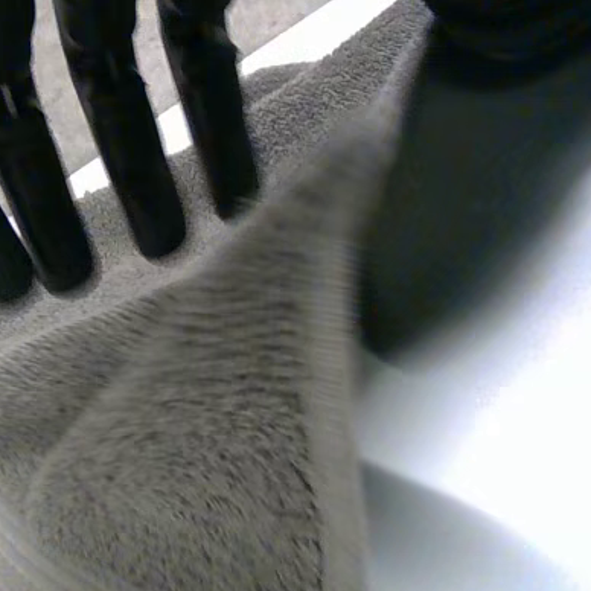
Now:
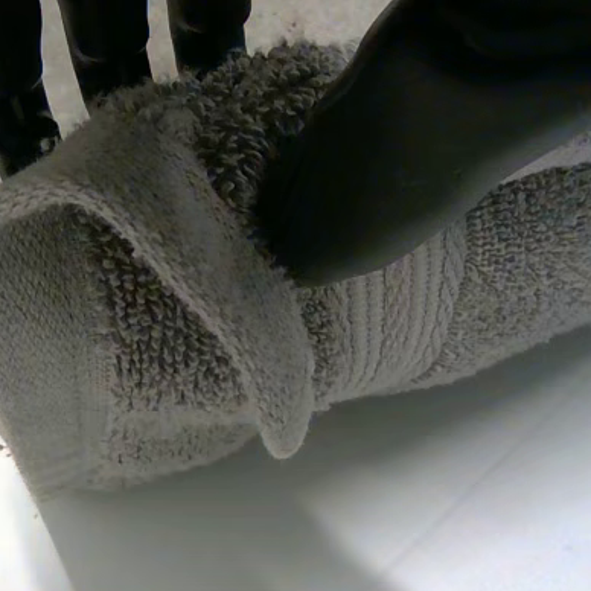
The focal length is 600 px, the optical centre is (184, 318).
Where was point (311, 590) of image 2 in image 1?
out of view
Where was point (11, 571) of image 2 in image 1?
out of view
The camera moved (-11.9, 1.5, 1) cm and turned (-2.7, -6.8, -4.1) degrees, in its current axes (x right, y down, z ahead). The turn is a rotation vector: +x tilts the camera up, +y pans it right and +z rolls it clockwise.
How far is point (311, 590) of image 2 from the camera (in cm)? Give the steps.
Same point in image 1: out of view, so can't triangulate
Depth ≈ 17.5 cm
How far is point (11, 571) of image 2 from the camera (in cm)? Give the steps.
Same point in image 1: out of view, so can't triangulate
Depth ≈ 25.3 cm
